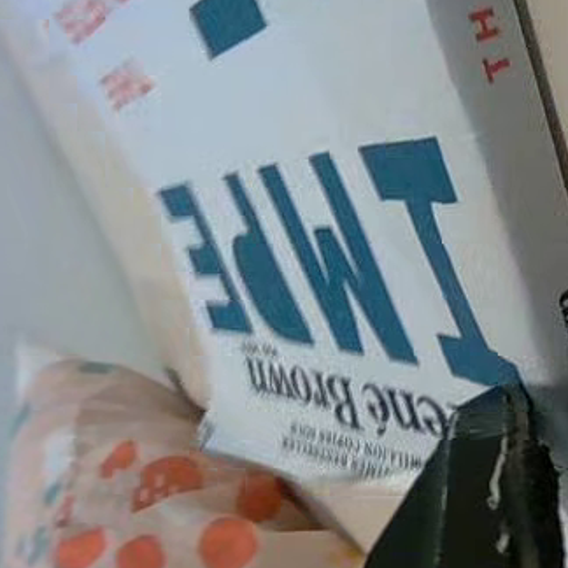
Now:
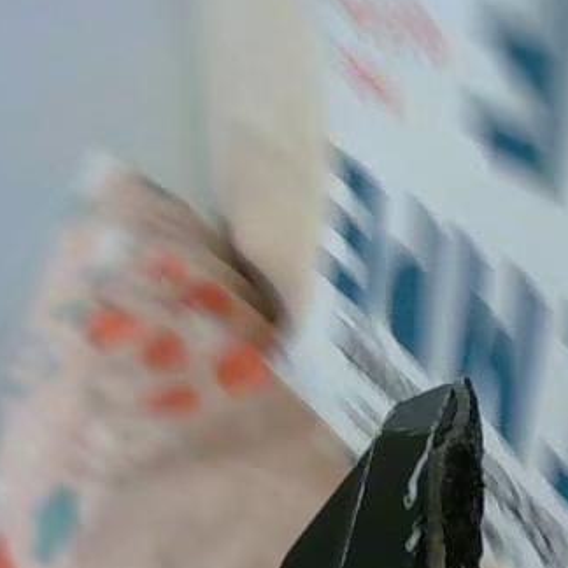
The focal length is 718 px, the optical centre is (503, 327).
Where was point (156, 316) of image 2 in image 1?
[126, 520]
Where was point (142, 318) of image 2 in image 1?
[111, 528]
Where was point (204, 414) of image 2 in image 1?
out of view
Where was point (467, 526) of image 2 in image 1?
on the gripper
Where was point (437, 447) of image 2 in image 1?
on the gripper
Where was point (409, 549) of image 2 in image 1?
on the gripper
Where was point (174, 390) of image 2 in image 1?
out of view
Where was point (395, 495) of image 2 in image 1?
on the gripper
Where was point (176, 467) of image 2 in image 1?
out of view
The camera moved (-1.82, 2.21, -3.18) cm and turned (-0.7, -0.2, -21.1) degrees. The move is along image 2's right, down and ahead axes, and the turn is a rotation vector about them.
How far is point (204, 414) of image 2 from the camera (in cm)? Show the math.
Match in image 1: out of view, so can't triangulate
Estimated depth: about 30.9 cm
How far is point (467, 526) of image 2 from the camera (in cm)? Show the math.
Match in image 1: it moves with the camera, so can't triangulate
Estimated depth: about 8.6 cm
